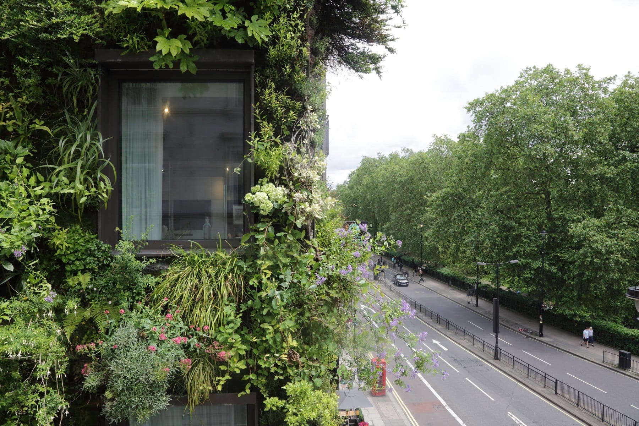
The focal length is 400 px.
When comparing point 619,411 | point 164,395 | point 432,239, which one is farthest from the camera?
point 432,239

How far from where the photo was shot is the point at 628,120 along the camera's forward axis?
25.3 metres

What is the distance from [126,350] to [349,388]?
7.76 ft

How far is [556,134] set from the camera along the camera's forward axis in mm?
26031

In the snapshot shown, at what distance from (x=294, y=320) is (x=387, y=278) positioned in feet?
146

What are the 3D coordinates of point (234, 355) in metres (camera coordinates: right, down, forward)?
(-0.75, 1.27, 3.55)

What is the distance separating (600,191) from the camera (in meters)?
24.5

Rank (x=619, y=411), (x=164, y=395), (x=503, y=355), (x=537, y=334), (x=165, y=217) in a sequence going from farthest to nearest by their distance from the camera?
(x=537, y=334) → (x=503, y=355) → (x=619, y=411) → (x=165, y=217) → (x=164, y=395)

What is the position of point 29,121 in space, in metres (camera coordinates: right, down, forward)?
(-2.88, -0.91, 3.97)

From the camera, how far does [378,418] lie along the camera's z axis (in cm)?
1596

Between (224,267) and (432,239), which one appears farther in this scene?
(432,239)

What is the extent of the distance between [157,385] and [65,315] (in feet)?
3.70

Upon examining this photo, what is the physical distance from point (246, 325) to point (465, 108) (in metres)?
30.6

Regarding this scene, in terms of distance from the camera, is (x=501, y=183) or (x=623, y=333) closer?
(x=623, y=333)

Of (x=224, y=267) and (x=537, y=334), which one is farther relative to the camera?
(x=537, y=334)

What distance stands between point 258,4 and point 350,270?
2.71 m

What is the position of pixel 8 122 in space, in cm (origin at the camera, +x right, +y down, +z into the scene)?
(-297, -86, 382)

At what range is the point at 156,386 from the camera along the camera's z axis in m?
3.42

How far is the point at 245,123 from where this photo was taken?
413 cm

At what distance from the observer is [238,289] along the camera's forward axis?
372cm

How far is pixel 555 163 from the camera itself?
2598cm

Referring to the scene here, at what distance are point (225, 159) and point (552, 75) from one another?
3001cm

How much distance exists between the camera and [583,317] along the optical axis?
26188 mm
